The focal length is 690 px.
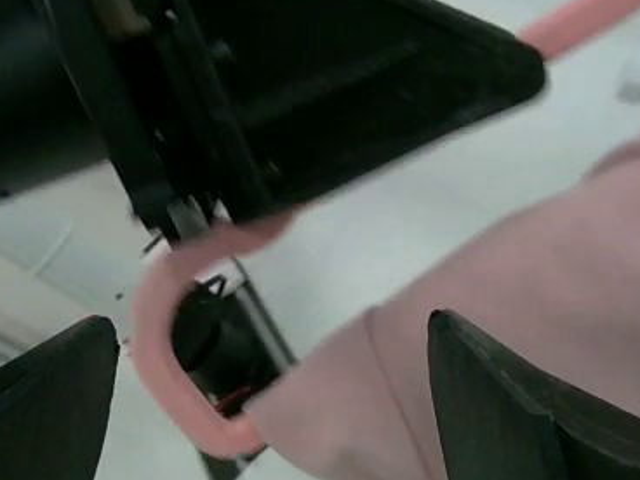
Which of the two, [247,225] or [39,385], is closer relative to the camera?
[39,385]

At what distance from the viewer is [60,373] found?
11.2cm

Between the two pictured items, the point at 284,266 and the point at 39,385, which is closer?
the point at 39,385

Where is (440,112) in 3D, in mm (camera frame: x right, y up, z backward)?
(29, 31, -168)

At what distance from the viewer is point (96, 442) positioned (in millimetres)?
131

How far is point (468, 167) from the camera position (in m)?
0.644

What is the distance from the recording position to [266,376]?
649mm

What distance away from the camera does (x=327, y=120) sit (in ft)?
0.539

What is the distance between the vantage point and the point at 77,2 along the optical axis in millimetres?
132

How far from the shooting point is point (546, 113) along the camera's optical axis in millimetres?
621

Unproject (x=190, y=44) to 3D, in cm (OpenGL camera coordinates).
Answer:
(-2.8, 4.2, -14.6)

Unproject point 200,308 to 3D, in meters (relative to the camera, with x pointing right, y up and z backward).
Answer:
(-0.105, -0.060, -0.600)

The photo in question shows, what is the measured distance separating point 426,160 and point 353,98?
0.533 metres

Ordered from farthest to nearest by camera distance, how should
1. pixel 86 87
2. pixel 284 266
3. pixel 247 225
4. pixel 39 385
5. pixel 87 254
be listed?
1. pixel 284 266
2. pixel 87 254
3. pixel 247 225
4. pixel 86 87
5. pixel 39 385

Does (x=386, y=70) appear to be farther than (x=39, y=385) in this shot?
Yes

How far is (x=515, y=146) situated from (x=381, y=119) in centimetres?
48.6

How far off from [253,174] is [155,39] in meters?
0.037

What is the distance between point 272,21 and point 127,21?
3.3cm

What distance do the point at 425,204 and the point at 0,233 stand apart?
1.211 ft

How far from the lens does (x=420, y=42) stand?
16.3 cm

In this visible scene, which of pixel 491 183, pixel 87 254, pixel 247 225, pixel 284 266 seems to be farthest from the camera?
pixel 284 266

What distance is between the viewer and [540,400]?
0.093 meters

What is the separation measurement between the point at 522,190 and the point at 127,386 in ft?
1.600
